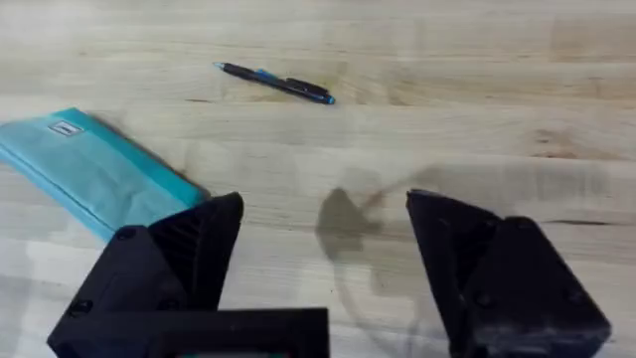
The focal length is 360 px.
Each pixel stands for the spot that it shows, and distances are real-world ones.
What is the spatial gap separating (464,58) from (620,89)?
139mm

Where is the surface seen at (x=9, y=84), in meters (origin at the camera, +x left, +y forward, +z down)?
(0.407, 0.473, -0.117)

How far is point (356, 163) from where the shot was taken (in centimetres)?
37.4

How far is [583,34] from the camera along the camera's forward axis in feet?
1.116

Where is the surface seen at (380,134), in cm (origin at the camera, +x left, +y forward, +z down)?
(-5.9, 37.2, -4.0)

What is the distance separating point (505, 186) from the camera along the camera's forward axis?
0.344 meters

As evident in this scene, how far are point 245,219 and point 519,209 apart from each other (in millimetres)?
273

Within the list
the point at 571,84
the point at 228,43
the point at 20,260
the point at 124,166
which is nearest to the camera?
the point at 571,84

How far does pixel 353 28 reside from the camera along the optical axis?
38.5 cm

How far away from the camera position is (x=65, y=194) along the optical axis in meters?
0.334

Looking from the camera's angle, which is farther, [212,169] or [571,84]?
[212,169]

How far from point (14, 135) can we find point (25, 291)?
20.9 centimetres

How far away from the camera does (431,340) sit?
13.69 inches

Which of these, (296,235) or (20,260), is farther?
(20,260)

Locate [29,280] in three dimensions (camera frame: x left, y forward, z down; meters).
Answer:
(0.358, 0.444, 0.131)

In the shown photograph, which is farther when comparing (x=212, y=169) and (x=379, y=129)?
(x=212, y=169)

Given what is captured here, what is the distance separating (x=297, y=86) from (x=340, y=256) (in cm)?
18.3

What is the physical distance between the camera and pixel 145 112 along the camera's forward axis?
1.405 ft

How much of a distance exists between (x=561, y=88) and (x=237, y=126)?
0.327 metres

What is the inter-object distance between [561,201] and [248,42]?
356 mm

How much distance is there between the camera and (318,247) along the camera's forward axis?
0.376 metres

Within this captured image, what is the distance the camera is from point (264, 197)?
0.392m

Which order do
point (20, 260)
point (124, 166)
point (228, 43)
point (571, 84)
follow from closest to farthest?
point (571, 84) < point (124, 166) < point (228, 43) < point (20, 260)
